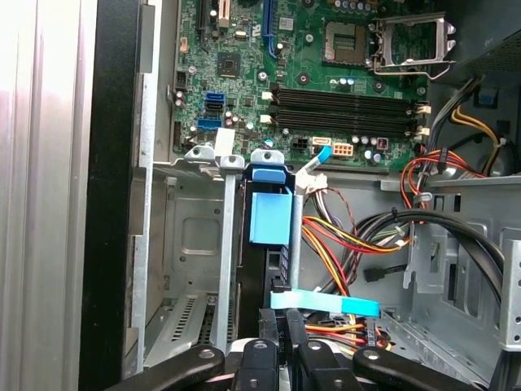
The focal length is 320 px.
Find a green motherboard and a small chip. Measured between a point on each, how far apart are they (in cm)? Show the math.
Green motherboard: pixel (319, 44), depth ≈ 30.8 cm
Small chip: pixel (285, 22), depth ≈ 30.6 cm
Difference in the image plane ≈ 3.9 cm
Depth difference = 30.8 - 30.6 = 0.2 cm
Distance = sqrt(difference in the image plane^2 + depth difference^2) = sqrt(3.9^2 + 0.2^2) = 3.9 cm
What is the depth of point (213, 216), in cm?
31.8
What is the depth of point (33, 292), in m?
0.313
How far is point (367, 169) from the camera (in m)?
0.319
